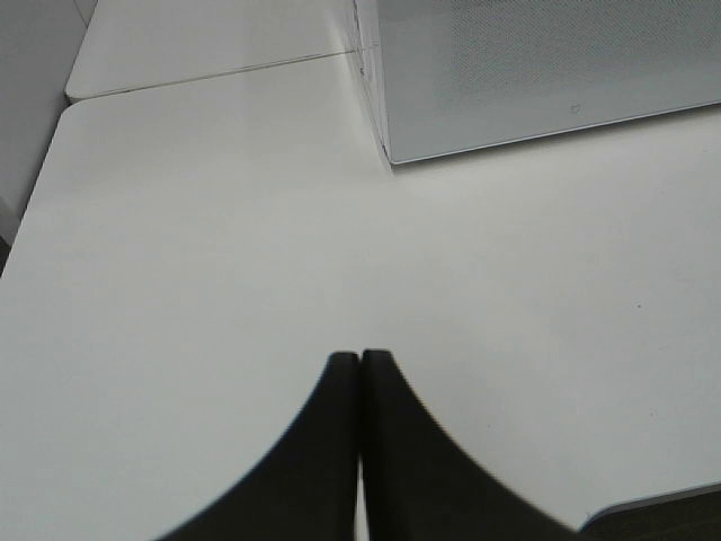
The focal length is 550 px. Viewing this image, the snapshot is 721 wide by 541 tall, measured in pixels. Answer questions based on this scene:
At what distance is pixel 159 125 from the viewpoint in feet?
2.163

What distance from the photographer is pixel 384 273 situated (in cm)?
47.0

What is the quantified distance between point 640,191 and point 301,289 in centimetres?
31.2

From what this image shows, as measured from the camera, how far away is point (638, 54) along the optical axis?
483mm

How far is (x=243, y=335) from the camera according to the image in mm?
445

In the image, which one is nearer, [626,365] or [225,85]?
[626,365]

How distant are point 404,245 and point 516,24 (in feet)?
0.657

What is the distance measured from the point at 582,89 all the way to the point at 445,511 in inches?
20.00

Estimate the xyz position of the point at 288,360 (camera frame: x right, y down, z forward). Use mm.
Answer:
(-53, 87, 424)

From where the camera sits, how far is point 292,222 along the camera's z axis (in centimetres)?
52.5

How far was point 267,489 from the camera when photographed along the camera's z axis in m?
0.069

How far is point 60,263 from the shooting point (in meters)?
0.525

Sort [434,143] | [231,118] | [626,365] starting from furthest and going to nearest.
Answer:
[231,118] → [434,143] → [626,365]

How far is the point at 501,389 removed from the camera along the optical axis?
1.278 feet

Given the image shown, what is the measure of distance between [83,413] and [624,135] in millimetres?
535

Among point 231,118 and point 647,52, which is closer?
point 647,52

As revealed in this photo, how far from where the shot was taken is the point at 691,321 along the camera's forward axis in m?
0.407

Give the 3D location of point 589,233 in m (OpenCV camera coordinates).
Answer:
(0.196, -0.010, 0.473)

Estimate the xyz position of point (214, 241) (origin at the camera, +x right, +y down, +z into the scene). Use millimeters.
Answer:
(-134, -4, 520)

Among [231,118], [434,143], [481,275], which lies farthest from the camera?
[231,118]

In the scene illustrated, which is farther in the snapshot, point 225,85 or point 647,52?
point 225,85

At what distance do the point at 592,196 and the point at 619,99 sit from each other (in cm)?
9.6

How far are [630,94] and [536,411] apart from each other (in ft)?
1.026
